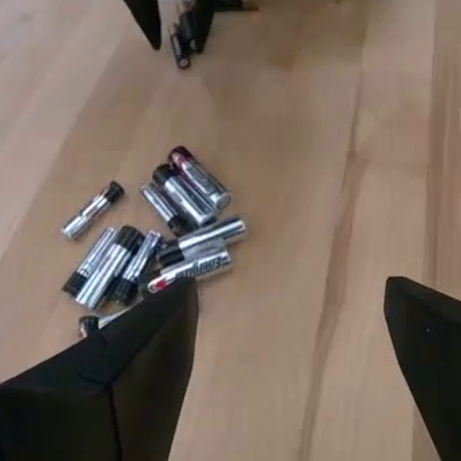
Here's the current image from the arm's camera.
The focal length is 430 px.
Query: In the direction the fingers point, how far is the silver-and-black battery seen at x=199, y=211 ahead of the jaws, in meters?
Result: 0.135 m
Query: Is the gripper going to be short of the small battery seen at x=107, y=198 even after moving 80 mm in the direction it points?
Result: Yes
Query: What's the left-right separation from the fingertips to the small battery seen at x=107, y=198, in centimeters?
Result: Left 9.8 cm
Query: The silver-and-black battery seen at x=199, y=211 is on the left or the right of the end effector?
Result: Left
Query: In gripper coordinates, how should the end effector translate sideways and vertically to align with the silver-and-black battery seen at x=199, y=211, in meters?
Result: Left 0.040 m, down 0.020 m
